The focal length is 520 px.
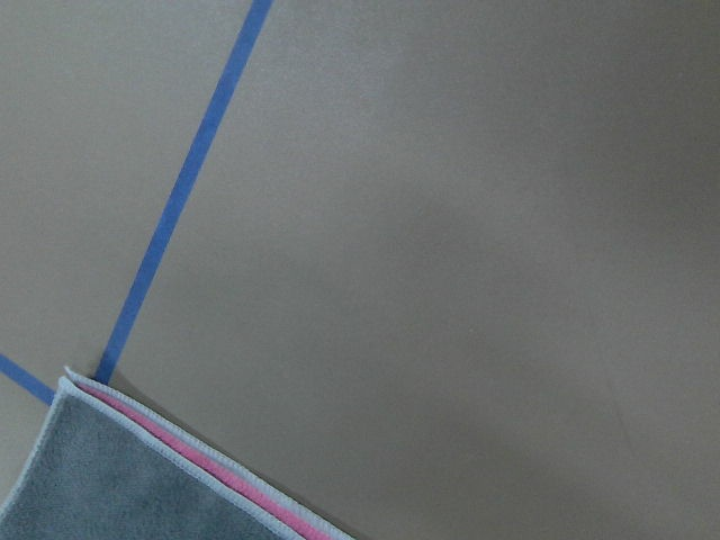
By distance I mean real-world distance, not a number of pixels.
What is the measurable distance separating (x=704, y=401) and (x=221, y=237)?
235 mm

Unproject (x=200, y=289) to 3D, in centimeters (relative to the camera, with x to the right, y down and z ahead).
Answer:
(-8.5, 1.2, 27.6)

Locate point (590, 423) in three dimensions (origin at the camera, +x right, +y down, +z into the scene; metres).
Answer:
(0.101, 0.069, 0.228)

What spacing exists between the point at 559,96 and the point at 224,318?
0.636 ft

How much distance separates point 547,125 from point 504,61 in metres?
0.035

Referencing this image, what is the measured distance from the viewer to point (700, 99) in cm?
21.1

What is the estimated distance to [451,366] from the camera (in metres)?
0.243

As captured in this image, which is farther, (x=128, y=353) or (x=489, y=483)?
(x=128, y=353)

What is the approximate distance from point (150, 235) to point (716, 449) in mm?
287

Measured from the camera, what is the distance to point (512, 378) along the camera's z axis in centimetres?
23.6

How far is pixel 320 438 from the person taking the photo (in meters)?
0.262

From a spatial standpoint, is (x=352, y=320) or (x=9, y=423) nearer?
(x=352, y=320)

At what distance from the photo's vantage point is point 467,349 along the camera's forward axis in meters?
0.241

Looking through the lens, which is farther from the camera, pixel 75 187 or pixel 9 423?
pixel 9 423

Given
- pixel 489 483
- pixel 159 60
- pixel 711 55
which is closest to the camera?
pixel 711 55

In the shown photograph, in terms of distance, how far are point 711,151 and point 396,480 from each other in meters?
0.201

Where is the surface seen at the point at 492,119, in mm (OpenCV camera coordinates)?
(59, -67, 233)

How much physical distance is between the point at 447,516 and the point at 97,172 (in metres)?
0.259

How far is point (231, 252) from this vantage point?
271mm

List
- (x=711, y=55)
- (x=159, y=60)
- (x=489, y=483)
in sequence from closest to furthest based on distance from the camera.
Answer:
(x=711, y=55) < (x=489, y=483) < (x=159, y=60)

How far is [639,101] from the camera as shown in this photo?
0.712 feet

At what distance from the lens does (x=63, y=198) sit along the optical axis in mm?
298

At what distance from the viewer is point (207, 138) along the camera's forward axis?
271 mm
